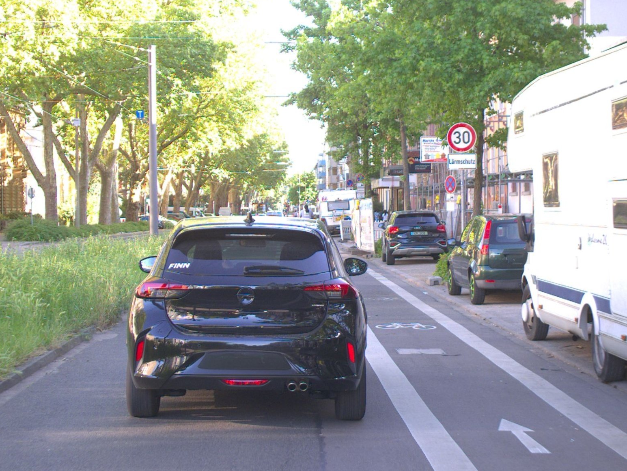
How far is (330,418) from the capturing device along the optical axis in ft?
30.2

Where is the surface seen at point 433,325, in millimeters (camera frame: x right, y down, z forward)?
(1666, 1241, 19381)

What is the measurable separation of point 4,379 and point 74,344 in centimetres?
323

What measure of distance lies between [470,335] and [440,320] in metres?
2.14

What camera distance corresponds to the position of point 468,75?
90.4 feet

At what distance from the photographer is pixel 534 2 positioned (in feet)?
95.0

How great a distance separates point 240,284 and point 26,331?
563 centimetres

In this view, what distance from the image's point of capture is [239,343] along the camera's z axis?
9.02 meters

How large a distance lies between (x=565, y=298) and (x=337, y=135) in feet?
177

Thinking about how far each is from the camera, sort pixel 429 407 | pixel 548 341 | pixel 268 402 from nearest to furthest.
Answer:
pixel 268 402, pixel 429 407, pixel 548 341

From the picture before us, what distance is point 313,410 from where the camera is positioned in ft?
29.9

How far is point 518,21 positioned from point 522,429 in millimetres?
17936

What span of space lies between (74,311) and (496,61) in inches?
542

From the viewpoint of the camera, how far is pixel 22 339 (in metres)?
13.9

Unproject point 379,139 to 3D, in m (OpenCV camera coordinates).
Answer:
(3.10, -4.47, 65.03)

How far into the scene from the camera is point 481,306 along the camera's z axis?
23331 millimetres

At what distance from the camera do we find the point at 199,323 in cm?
895

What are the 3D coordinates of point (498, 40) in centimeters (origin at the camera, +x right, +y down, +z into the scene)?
(368, -385, 2764)

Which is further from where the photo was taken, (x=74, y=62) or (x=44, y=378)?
(x=74, y=62)

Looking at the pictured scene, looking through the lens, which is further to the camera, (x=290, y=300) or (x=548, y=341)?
(x=548, y=341)

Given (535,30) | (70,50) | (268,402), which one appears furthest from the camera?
(70,50)

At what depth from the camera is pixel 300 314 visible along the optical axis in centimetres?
902

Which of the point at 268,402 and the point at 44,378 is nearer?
the point at 268,402
